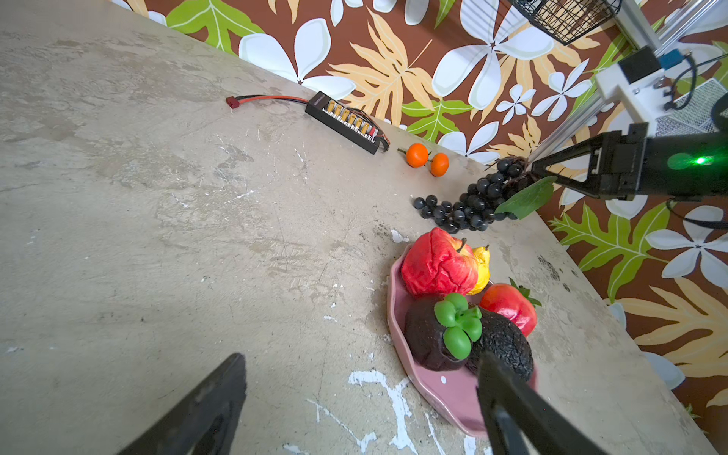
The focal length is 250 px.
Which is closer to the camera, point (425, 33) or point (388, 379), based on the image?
point (388, 379)

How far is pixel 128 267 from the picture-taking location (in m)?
0.182

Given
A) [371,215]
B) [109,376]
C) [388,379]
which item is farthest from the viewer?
[371,215]

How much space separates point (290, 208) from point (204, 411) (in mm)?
231

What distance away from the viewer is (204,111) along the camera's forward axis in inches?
12.48

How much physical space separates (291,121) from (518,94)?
1.920 ft

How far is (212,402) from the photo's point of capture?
0.242ft

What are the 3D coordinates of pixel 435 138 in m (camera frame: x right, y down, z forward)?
(0.199, -0.219, 0.694)

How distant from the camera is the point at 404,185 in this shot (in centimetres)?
44.3

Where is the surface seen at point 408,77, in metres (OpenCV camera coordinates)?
(0.102, -0.305, 0.561)

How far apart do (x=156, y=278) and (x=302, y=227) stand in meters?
0.131

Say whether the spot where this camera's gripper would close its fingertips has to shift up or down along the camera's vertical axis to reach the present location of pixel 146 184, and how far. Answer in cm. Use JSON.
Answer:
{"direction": "up", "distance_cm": 8.4}

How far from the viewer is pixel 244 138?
0.322 metres

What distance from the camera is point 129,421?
0.459ft

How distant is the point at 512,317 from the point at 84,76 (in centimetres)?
50.9

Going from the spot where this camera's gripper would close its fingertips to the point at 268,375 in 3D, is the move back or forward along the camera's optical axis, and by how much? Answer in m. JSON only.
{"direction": "forward", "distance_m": 0.088}

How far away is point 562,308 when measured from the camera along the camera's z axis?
0.450m

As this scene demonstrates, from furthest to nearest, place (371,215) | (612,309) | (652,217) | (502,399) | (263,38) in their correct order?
(612,309) → (652,217) → (263,38) → (371,215) → (502,399)

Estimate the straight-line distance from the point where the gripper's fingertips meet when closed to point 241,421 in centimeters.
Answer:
12.1

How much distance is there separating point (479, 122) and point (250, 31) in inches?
22.23

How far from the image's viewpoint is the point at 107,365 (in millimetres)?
149

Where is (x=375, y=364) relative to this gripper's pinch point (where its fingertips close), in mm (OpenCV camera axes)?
(12, 66, 131)

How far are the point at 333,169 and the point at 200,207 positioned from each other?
186 mm

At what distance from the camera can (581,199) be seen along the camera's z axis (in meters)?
0.695

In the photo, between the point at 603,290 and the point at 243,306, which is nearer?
the point at 243,306

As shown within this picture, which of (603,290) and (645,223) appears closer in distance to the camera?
(645,223)

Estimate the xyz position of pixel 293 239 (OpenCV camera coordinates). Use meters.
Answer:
(-0.071, 0.014, 0.264)
